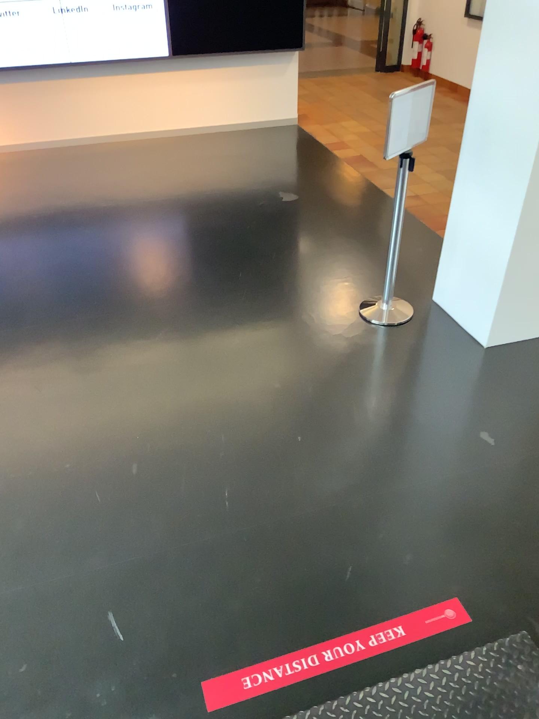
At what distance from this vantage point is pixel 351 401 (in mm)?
3205

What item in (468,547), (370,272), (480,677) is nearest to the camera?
(480,677)

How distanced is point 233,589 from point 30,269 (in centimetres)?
313

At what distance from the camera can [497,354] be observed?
3.55 meters

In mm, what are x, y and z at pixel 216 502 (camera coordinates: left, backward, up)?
(232, -2652, -672)

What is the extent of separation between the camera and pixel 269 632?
2.15 meters

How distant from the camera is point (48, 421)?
3.08m

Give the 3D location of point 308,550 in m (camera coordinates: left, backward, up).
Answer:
(-0.17, -2.44, -0.82)

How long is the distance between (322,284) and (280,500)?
6.51 ft

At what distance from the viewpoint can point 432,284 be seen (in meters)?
4.20

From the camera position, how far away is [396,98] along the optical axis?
3.36 metres

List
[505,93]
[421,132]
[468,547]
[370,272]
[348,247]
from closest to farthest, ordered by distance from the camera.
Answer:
[468,547], [505,93], [421,132], [370,272], [348,247]

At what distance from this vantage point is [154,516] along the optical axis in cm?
259

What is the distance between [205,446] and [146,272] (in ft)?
6.33

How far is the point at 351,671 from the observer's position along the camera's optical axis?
2041mm

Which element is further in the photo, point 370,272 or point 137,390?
point 370,272

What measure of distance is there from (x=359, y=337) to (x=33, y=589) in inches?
89.4

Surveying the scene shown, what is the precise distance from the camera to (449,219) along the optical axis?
372 cm

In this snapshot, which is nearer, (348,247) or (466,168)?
(466,168)

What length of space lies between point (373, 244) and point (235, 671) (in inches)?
138

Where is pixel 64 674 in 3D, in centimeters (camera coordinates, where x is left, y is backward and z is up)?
(70, -204, -110)

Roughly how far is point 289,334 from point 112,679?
221cm

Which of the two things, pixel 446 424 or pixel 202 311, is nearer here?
pixel 446 424
